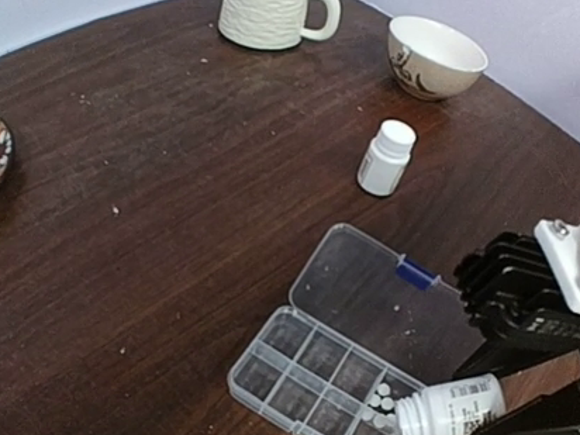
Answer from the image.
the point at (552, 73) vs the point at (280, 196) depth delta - 216 mm
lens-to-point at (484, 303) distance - 136 mm
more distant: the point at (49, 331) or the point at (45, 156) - the point at (45, 156)
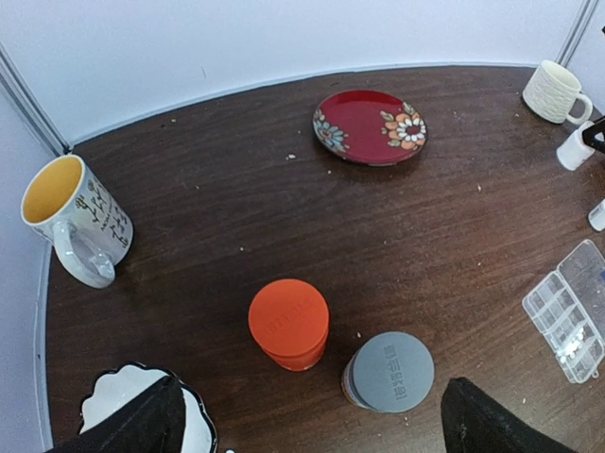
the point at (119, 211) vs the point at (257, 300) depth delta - 116 mm
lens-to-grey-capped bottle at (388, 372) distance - 177 mm
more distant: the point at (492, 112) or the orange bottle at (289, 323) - the point at (492, 112)
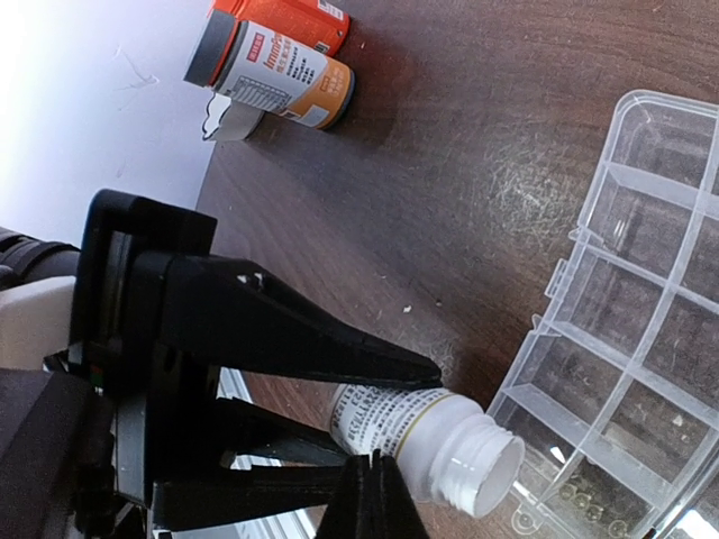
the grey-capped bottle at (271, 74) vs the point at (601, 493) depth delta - 118 mm
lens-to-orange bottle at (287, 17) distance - 237 mm
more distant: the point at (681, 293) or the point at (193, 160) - the point at (193, 160)
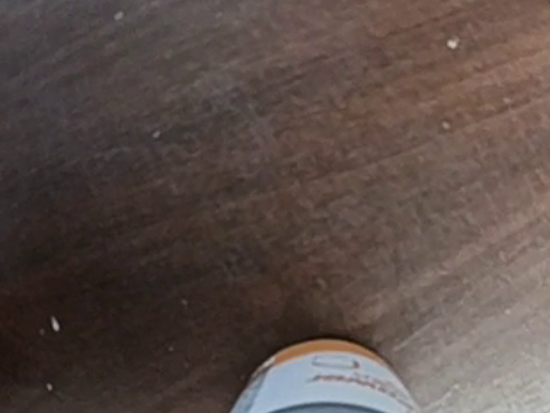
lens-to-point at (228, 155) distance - 189 mm
